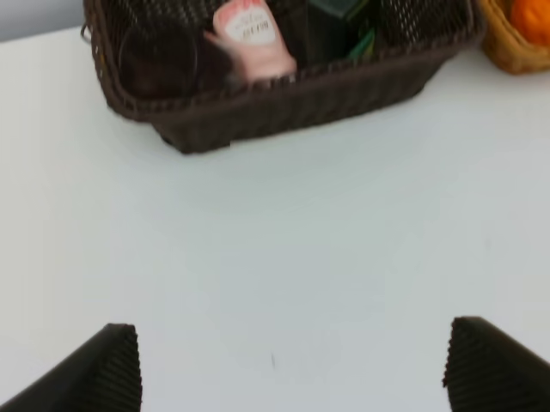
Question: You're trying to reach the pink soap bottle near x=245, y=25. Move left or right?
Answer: left

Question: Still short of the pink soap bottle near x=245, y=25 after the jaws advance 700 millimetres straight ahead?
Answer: No

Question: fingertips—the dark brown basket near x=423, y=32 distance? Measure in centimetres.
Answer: 41.3

